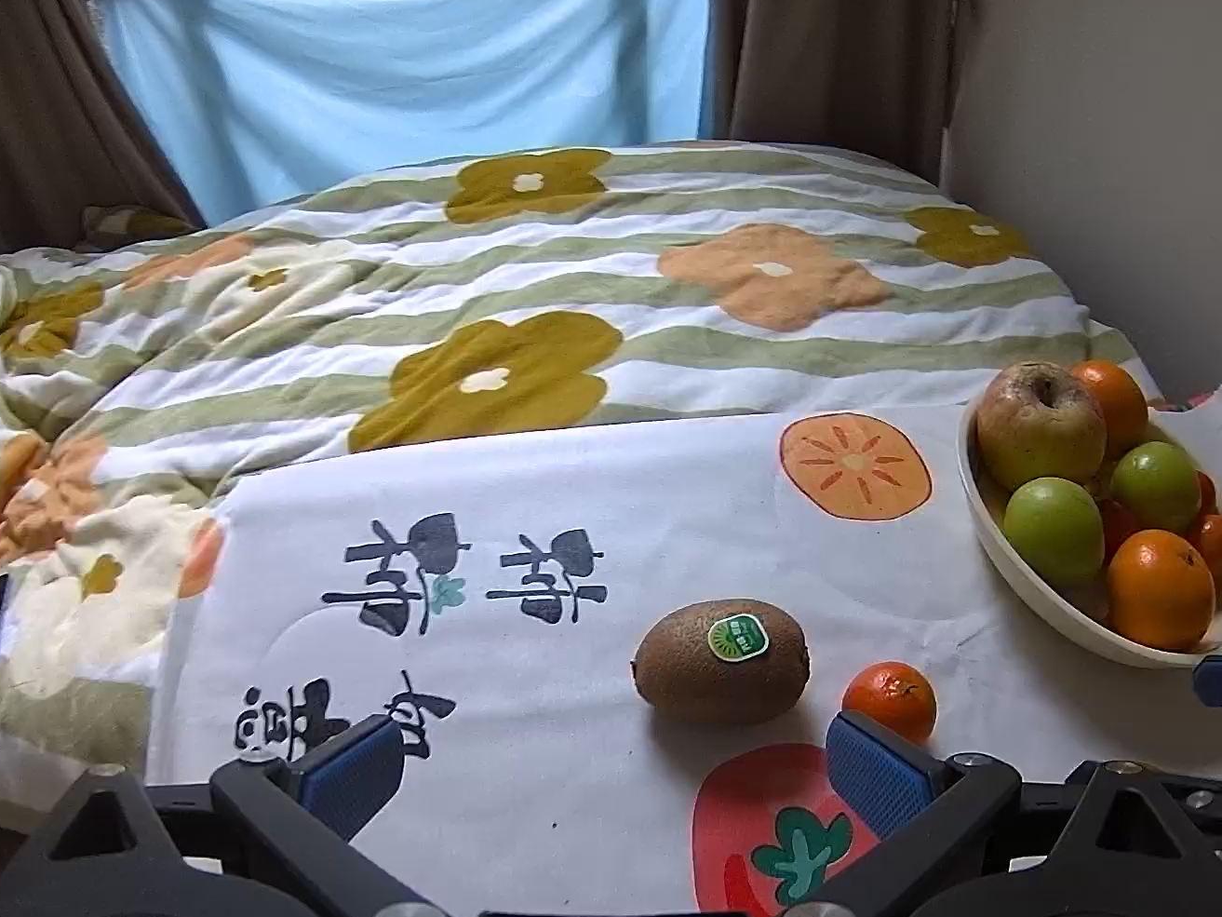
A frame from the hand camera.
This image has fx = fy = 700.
- Which side edge of the image does the kiwi at column 696, row 676 manage to be nearer to than the brown apple at column 1042, row 424, right or left? Return JSON.
- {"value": "left"}
- Suppose the brown apple at column 1042, row 424 is dragged straight away from the kiwi at column 696, row 676. Which way does it move in the camera's view, right or left? Return JSON.
- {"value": "right"}
